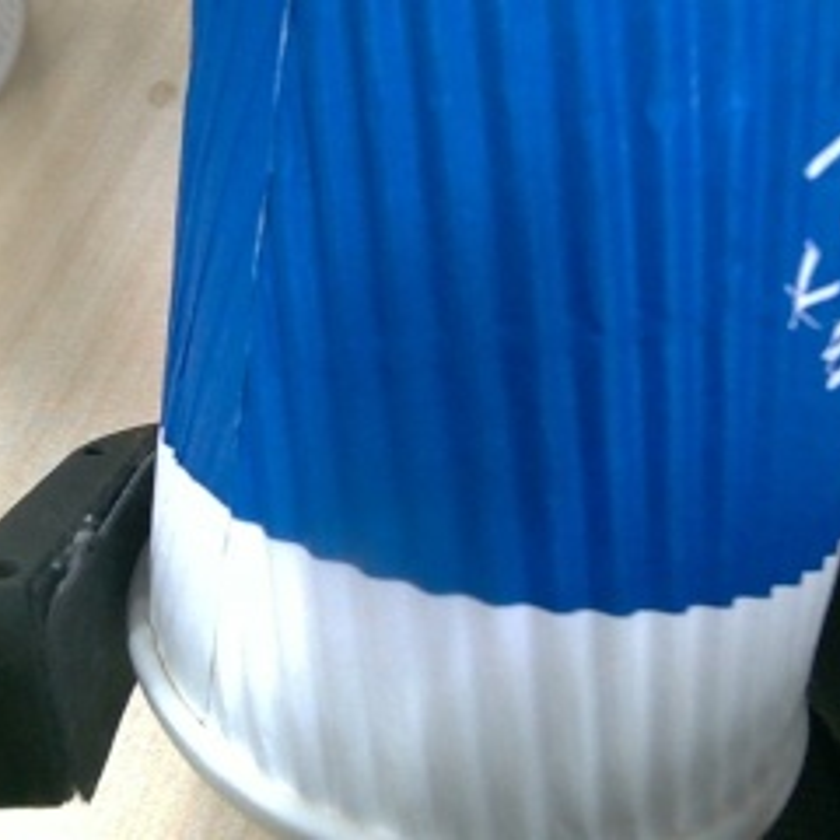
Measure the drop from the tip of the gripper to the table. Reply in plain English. The fingertips are 28 mm off the table.
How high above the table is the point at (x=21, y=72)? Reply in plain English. The point at (x=21, y=72) is 0 mm above the table.
